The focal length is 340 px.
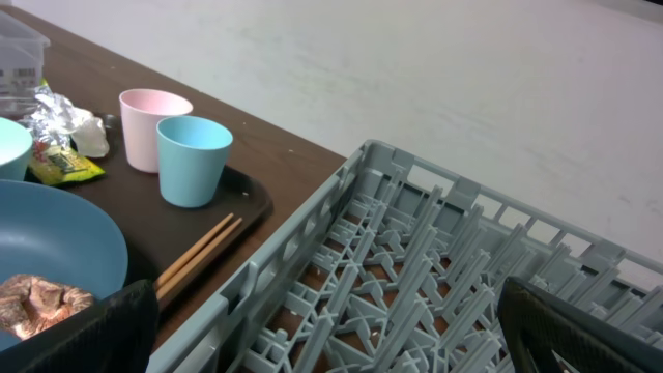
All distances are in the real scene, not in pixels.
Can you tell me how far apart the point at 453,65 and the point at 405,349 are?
427 mm

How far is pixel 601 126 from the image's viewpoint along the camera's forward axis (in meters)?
0.490

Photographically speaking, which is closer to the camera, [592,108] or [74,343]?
[74,343]

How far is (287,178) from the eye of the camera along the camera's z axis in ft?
1.669

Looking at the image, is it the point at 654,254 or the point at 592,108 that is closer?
the point at 592,108

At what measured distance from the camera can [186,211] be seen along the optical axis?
37.1 centimetres

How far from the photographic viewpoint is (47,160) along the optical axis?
1.187 ft

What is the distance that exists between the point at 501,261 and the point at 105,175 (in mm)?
500

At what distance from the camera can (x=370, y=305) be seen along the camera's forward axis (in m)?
0.317

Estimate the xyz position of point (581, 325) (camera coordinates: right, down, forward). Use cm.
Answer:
(4.7, 2.6, 6.2)

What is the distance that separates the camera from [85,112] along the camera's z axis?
1.227ft

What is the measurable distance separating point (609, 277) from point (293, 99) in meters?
0.548

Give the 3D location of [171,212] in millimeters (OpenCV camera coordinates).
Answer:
(-170, 30, 362)

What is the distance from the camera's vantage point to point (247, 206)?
41.3 cm

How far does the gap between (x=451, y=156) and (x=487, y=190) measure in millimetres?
143

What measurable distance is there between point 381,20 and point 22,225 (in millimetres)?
523

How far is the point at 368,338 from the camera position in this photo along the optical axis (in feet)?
0.937

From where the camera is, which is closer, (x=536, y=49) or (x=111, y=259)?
(x=111, y=259)

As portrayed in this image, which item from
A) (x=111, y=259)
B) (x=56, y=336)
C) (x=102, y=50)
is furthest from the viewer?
(x=102, y=50)

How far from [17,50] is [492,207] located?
618 mm

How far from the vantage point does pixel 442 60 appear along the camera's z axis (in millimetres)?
531

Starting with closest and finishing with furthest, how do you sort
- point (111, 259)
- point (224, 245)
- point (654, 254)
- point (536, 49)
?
point (111, 259)
point (224, 245)
point (536, 49)
point (654, 254)

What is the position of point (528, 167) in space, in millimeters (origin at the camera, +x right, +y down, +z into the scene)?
(325, -28, 541)
